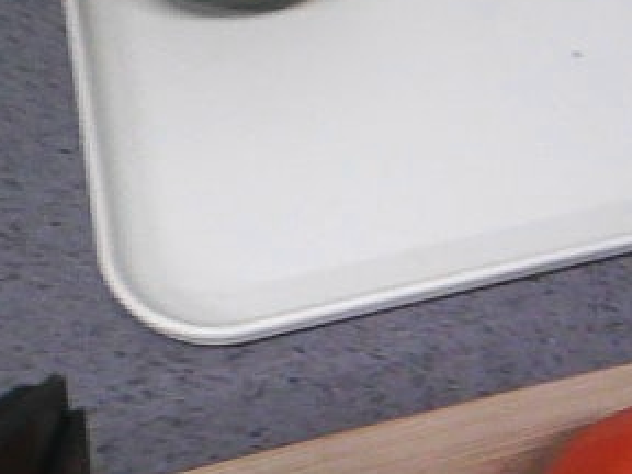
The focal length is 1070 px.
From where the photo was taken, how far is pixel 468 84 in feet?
1.14

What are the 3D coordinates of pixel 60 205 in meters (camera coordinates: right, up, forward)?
(-0.075, 0.010, 0.325)

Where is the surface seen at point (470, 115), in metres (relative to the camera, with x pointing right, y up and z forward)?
(0.049, 0.039, 0.339)

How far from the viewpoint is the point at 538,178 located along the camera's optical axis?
1.066ft

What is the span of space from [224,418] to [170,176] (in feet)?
0.26

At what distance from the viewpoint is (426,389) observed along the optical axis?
29.2 centimetres

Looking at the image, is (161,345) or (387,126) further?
(387,126)

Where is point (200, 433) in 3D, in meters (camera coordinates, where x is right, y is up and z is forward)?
(-0.030, -0.051, 0.287)

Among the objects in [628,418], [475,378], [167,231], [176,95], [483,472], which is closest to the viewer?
[628,418]

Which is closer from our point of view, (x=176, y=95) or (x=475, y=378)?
(x=475, y=378)

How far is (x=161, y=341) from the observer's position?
0.30 meters

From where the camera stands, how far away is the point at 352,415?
28.8 cm

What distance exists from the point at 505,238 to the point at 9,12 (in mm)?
181

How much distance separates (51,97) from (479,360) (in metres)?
0.16

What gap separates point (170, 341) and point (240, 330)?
0.076 feet

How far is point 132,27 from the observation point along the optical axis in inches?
14.14

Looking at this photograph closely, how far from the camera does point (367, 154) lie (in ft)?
1.09

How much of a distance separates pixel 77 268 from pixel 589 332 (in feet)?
0.48

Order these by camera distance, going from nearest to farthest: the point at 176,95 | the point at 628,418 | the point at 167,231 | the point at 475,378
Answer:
1. the point at 628,418
2. the point at 475,378
3. the point at 167,231
4. the point at 176,95

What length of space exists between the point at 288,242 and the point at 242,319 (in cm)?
2.9

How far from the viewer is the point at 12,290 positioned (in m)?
0.31

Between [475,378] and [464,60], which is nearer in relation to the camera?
[475,378]

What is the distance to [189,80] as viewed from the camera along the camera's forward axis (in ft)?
1.14
